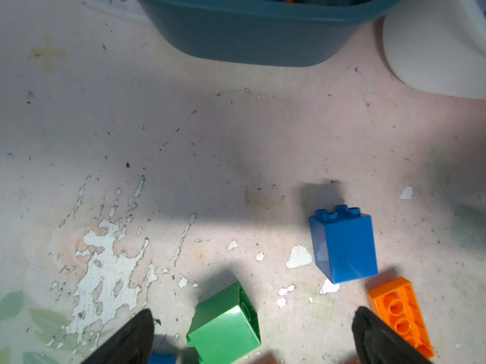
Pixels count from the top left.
Operator: Do you know how far the fingertips are from the dark teal tub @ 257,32?
Options: 1.1 in | 5.0 in | 2.4 in
Robot: 5.0 in
Operator: Do you know how far the fingertips are from the small blue brick @ 342,230?
Options: 12.5 in | 3.0 in | 1.4 in | 6.1 in
Robot: 3.0 in
Operator: Do you know how far the fingertips are from the orange brick @ 392,298?
Options: 2.3 in | 3.5 in | 5.1 in
Robot: 5.1 in
